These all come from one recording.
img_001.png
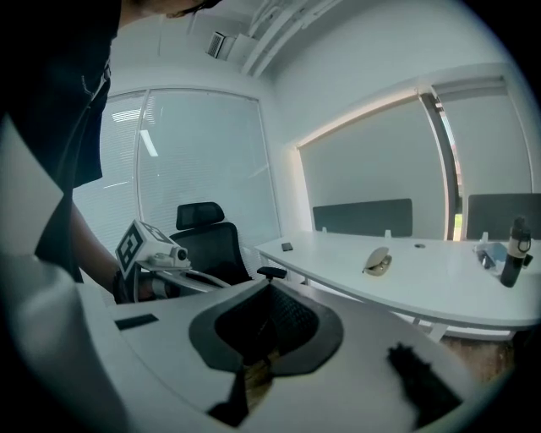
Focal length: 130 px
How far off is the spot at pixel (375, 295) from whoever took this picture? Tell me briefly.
Depth: 30.5 cm.

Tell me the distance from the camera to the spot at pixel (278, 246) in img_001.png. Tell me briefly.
Looks like 99.8 cm.

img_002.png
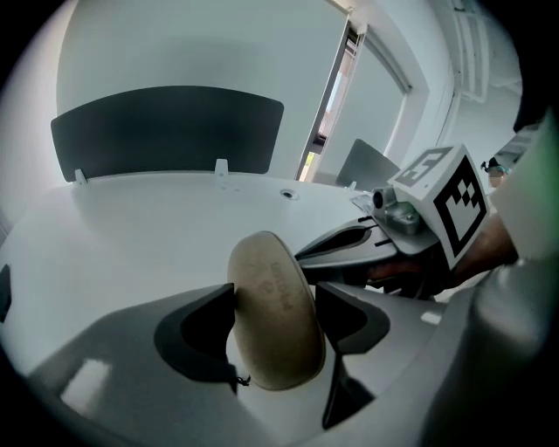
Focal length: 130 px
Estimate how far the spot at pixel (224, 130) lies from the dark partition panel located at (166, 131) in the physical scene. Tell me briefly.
That's roughly 16.2 cm.

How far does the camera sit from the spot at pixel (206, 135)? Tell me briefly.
About 29.9 cm.

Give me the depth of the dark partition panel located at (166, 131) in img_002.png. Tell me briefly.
Its depth is about 24.5 cm.

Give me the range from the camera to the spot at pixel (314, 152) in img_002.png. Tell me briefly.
It's roughly 76.0 cm from the lens.

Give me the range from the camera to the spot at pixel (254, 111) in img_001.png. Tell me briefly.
The depth is 116.9 cm.

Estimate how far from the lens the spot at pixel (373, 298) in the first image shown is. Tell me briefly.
Close to 30.7 cm.

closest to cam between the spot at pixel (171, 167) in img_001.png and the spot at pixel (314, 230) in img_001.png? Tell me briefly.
Should be the spot at pixel (171, 167) in img_001.png.

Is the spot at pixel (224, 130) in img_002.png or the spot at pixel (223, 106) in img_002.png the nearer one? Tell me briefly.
the spot at pixel (223, 106) in img_002.png

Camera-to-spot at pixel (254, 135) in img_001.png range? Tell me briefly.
Somewhere near 116.6 cm.

